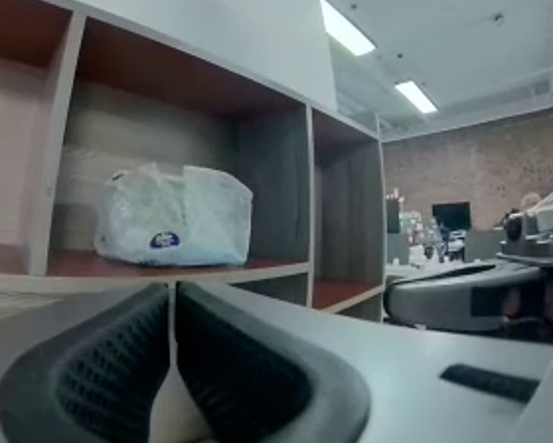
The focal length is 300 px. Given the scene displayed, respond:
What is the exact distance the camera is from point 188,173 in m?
0.29

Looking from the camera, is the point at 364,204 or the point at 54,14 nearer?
the point at 54,14

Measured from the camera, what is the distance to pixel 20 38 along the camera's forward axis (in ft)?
0.55

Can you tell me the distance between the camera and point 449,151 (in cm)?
526.9

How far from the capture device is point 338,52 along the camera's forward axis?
308.3cm

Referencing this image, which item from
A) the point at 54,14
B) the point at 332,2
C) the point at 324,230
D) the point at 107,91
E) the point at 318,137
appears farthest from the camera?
the point at 332,2

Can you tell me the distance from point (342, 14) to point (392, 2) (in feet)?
1.50

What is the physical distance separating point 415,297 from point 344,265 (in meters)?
0.43

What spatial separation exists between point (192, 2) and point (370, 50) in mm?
3267

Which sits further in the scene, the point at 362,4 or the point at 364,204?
the point at 362,4

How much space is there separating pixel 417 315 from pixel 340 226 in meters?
0.44

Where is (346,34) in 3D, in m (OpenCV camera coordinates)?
(0.814, -1.795, 2.720)

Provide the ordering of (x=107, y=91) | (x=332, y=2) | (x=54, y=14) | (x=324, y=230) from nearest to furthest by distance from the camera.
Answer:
1. (x=54, y=14)
2. (x=107, y=91)
3. (x=324, y=230)
4. (x=332, y=2)

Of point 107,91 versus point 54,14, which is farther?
point 107,91

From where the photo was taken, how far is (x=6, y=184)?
0.22 meters

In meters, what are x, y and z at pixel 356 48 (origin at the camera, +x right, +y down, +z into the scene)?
(0.969, -1.784, 2.986)

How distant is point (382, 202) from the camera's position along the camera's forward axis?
590mm

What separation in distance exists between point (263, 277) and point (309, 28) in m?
0.65

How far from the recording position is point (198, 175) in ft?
0.96

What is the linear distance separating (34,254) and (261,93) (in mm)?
305

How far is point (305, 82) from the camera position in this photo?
646 millimetres

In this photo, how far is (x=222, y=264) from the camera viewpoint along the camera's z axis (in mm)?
310

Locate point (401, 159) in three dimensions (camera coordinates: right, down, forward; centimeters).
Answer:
(239.5, -106.9, 573.7)
